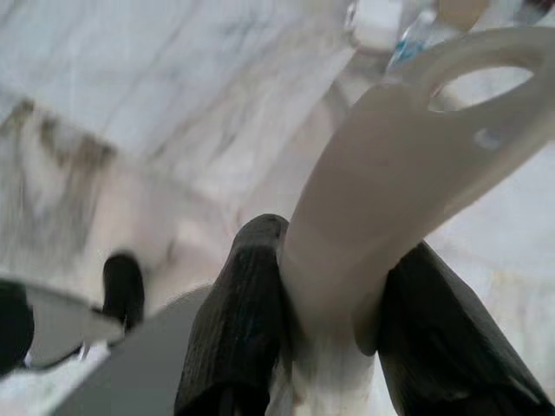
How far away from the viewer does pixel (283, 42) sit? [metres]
0.689

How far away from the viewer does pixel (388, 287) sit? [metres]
0.065

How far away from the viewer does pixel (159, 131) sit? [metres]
0.684

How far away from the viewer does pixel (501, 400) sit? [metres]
0.068

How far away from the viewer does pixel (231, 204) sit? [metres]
0.663

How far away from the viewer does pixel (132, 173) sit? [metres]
0.676

